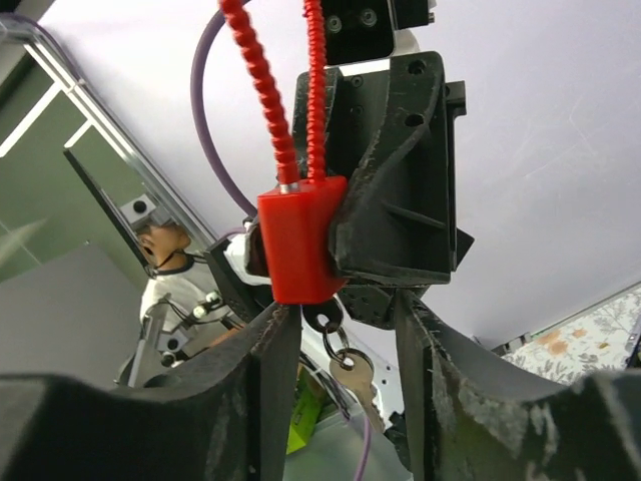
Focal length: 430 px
| depth reading for the point at 439,259 (centimetres) | 17.4 |
| closest to lens, the point at 448,306 or the point at 224,252 | point at 224,252 |
| farther from viewpoint the point at 6,77 vs the point at 427,314 | point at 6,77 |
| the point at 601,82 range from camera (centimetres) | 60.8 |
| depth of the point at 403,330 (centimetres) | 12.2 |
